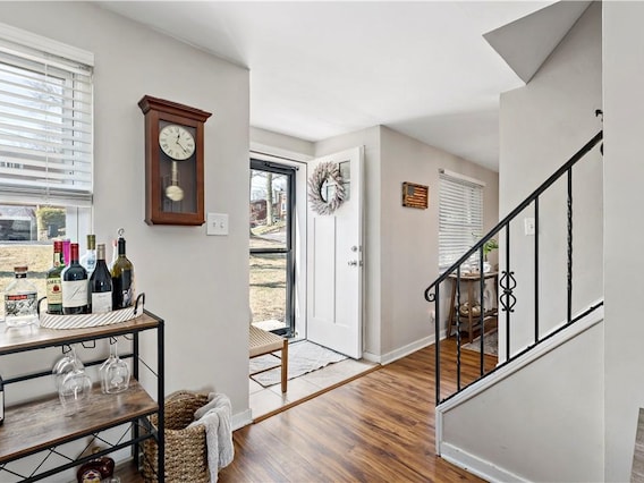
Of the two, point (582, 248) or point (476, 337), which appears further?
point (476, 337)

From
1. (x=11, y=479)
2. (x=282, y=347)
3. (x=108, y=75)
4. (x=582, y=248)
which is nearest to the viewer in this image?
(x=11, y=479)

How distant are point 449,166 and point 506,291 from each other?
290cm

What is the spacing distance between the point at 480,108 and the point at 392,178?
980mm

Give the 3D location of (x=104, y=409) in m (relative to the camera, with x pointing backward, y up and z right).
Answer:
(-1.36, -0.66, -0.85)

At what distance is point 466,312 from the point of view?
155 inches

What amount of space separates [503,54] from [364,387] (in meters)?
2.55

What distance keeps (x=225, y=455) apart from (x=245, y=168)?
1607 millimetres

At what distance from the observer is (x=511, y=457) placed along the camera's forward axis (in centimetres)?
157

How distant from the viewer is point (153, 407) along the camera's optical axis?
1.39 metres

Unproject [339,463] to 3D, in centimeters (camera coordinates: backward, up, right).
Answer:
(-184, -121, 10)

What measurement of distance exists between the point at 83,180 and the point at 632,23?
90.8 inches

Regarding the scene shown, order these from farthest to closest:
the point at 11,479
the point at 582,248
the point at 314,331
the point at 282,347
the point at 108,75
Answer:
the point at 314,331, the point at 282,347, the point at 582,248, the point at 108,75, the point at 11,479

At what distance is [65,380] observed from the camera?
1.45 metres

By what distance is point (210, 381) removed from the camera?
204 cm

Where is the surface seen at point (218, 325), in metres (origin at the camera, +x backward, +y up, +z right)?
(-2.07, -0.51, -0.62)

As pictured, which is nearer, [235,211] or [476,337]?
[235,211]

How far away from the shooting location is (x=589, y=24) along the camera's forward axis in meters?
2.03

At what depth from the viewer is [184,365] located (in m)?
1.93

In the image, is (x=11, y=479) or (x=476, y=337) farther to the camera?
(x=476, y=337)

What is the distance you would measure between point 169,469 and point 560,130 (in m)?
3.01

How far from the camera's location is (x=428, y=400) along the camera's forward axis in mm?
2496

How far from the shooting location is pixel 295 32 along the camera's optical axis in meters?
1.82
